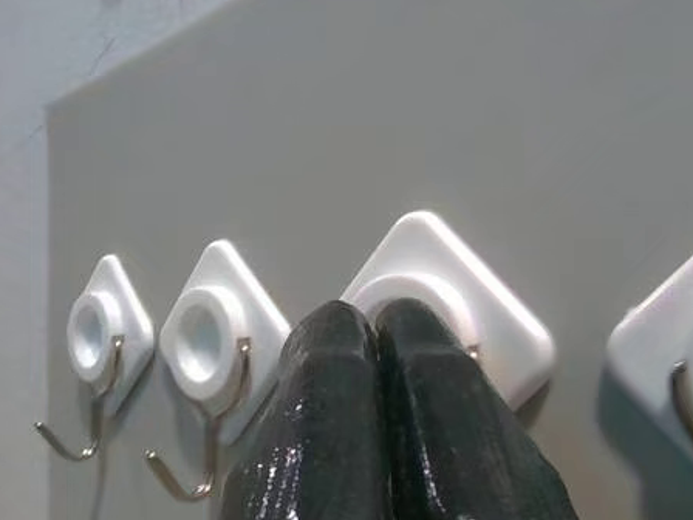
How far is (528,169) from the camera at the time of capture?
4.36 inches

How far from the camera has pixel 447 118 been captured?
0.12m

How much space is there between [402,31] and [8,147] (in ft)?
0.73

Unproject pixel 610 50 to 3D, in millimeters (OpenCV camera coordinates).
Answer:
(42, -34, 104)

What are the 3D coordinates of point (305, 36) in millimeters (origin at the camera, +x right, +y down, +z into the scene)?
(-10, -53, 153)

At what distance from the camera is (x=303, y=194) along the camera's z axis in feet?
0.49

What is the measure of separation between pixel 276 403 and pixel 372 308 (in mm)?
55

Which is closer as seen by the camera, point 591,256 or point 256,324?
point 591,256

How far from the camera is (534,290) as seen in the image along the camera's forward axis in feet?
0.35

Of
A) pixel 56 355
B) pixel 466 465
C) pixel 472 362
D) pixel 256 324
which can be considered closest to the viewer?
pixel 466 465

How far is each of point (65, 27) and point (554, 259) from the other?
222mm

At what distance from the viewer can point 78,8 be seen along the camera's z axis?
9.43 inches

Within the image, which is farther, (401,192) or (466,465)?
(401,192)

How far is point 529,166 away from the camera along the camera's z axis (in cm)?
11.1

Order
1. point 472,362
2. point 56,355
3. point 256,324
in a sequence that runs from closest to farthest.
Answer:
point 472,362 → point 256,324 → point 56,355

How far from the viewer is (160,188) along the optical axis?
0.19 metres

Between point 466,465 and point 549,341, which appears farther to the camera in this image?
point 549,341

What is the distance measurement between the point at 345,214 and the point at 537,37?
0.170ft

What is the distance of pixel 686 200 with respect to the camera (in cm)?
9.4

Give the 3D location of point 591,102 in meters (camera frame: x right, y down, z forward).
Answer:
(0.040, -0.026, 0.105)

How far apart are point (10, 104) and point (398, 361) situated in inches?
10.47

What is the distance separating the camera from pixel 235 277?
6.24 inches
